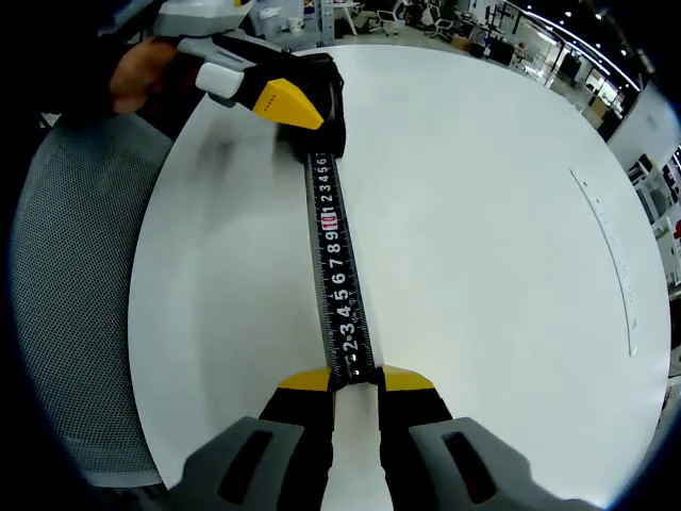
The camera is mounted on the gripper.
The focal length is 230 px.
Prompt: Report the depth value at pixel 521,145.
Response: Around 20.5 cm

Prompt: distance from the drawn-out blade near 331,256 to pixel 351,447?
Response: Around 12.4 cm

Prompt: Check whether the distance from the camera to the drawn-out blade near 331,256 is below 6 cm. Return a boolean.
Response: False

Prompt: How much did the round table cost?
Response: Can't tell from the photo.

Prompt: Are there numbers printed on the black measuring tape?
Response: Yes, the black tape has numbers printed along it.

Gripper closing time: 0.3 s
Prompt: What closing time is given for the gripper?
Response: 0.3 s

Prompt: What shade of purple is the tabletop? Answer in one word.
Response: White

